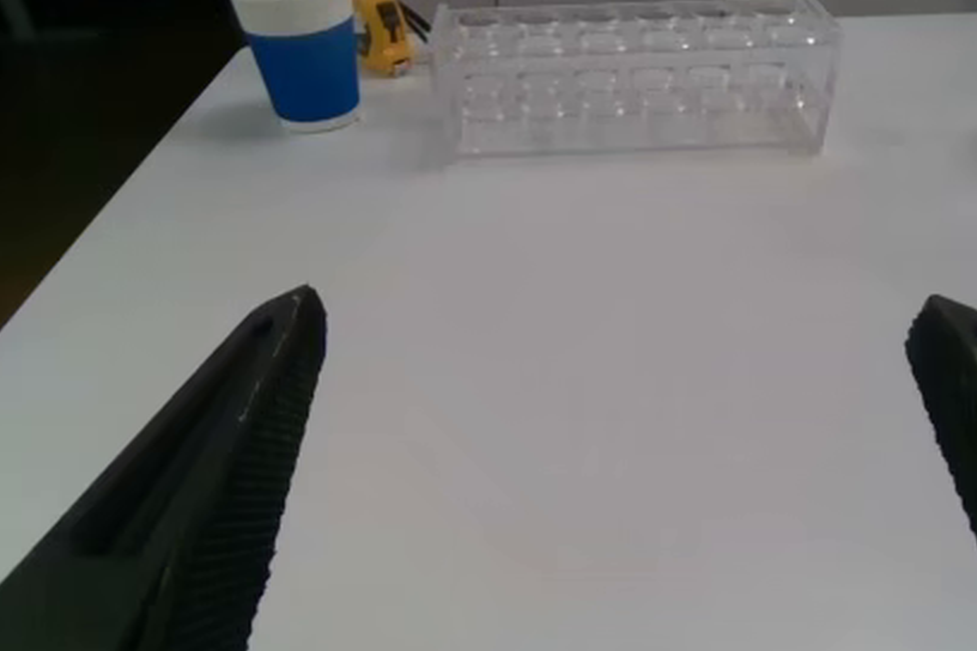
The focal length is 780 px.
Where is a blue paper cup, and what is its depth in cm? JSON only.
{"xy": [300, 27], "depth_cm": 47.7}
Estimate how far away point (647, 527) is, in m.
0.270
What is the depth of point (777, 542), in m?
0.264
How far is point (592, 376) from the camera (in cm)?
33.0
